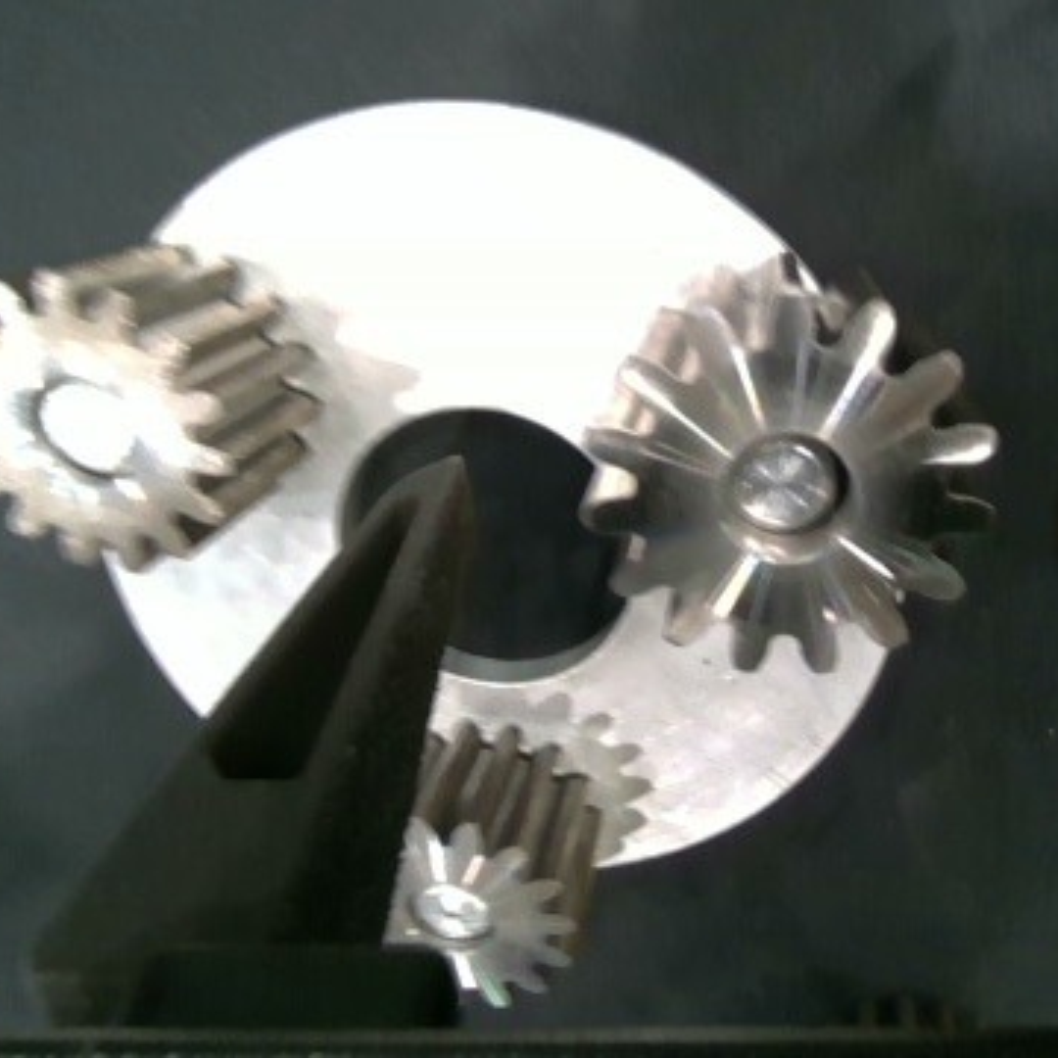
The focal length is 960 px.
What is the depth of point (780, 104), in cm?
13.2
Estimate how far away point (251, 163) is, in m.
0.13
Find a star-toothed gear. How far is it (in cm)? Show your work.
Pixel: (127, 421)
Edges: (93, 261), (154, 558)
Size in the image = sqrt((154 - 93)**2 + (558 - 261)**2) = 303 px
Actual size ~ 4.0 cm
Distance from the camera = focal length * actual size / size in the image = 960 * 4.0 / 303 = 12.7 cm
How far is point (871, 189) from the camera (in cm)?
13.5
